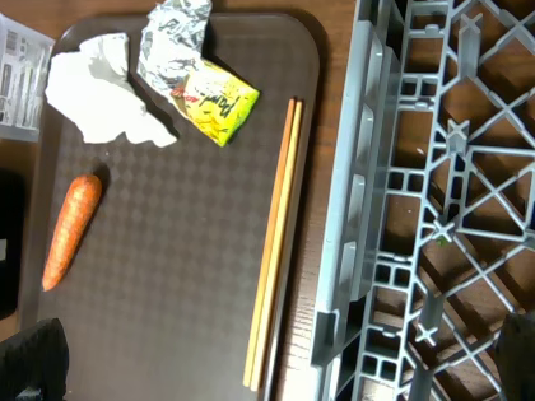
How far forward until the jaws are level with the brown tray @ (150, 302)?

240 mm.

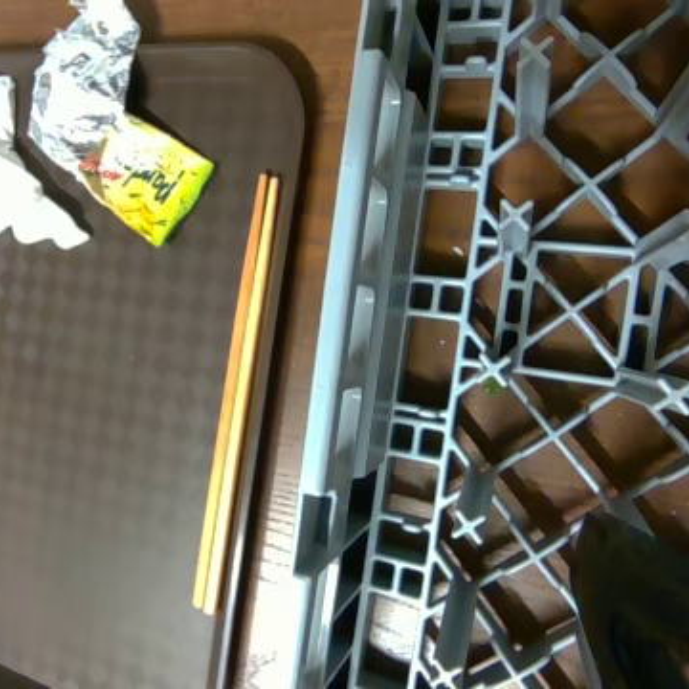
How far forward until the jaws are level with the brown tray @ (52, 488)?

241 mm.

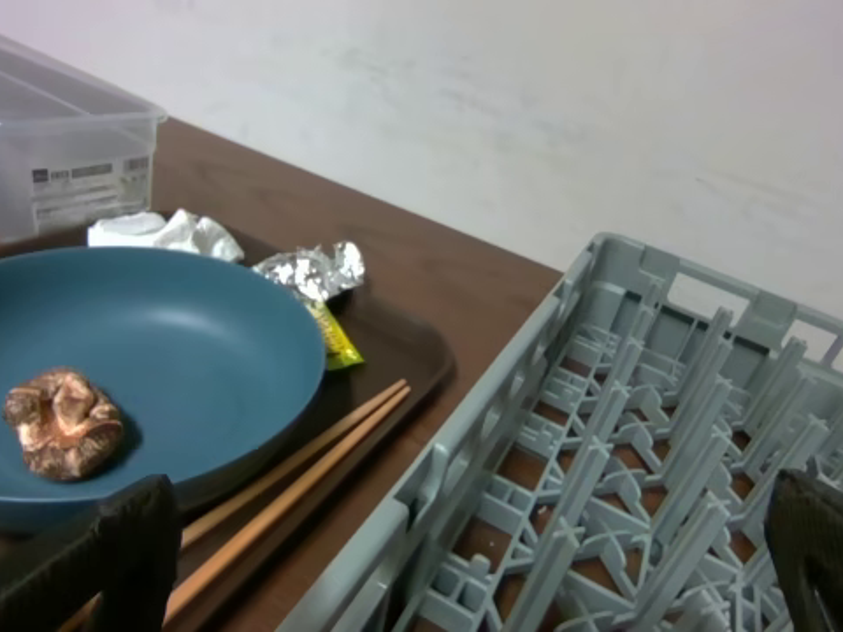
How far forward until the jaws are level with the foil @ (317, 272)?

338 mm.

